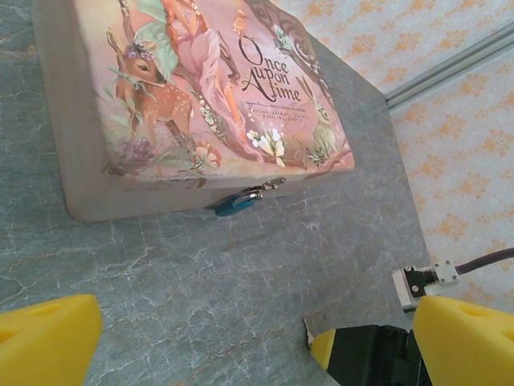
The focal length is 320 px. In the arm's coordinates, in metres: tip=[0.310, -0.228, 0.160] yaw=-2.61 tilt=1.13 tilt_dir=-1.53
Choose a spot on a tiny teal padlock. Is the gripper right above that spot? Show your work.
Tiny teal padlock: pixel (238, 203)
Where the gripper would land: (89, 333)
Gap right in the picture ~ 0.078 m
Gap up in the picture ~ 0.097 m
Picture right, in the arm's axes = (cos(yaw), sin(yaw)) = (cos(-2.61), sin(-2.61)) = (-0.862, -0.507)
Picture up, in the arm's axes = (-sin(yaw), cos(yaw)) = (0.507, -0.862)
Move = gap right * picture right + gap up * picture up = 0.078 * (-0.862, -0.507) + 0.097 * (0.507, -0.862) = (-0.018, -0.123) m
New position = tip + move = (0.310, -0.228) + (-0.018, -0.123) = (0.292, -0.351) m
Length of the move = sqrt((-0.018)**2 + (-0.123)**2) = 0.124 m
Lined up (within 0.02 m)? 0.124 >= 0.02, so no
